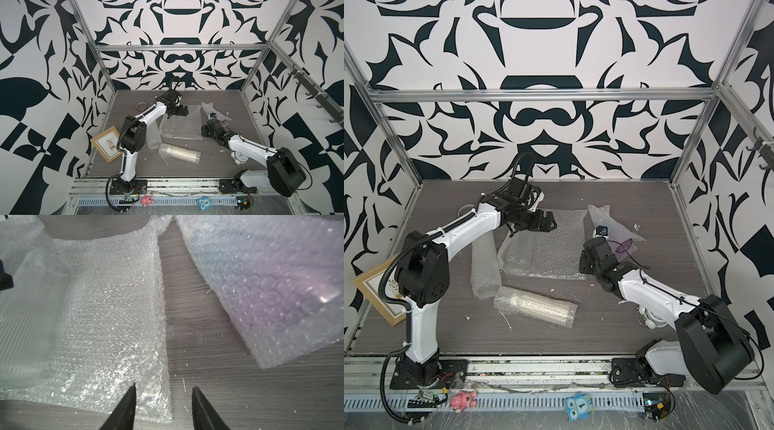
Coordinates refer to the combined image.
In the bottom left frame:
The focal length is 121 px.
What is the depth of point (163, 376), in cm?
16.8
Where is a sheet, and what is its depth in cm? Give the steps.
Position in the image: (112, 317)
Edges: (86, 240), (86, 409)
Size in pixels = 409 - 240 = 169 px
Real size ~ 31.3 cm
Distance = focal length * real size / size in pixels = 121 * 31.3 / 169 = 22.4 cm
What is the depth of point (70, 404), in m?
0.190
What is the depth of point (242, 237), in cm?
11.7
